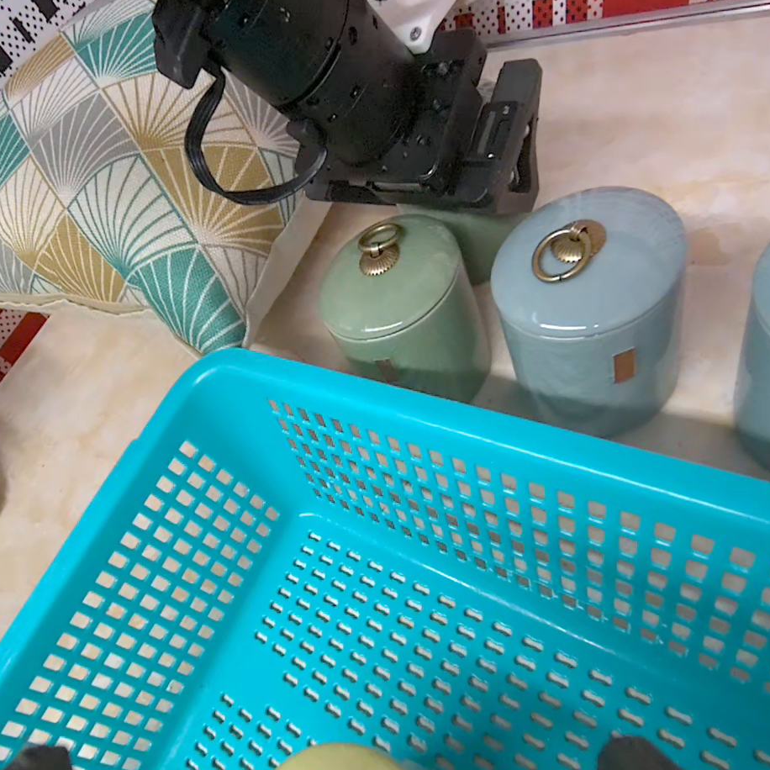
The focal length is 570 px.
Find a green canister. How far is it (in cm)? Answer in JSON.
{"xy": [398, 308], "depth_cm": 28.7}
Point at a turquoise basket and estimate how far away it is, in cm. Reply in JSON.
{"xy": [477, 591], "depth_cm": 28.9}
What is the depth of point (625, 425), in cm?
29.1
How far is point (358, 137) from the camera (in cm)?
27.1
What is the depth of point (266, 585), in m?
0.347
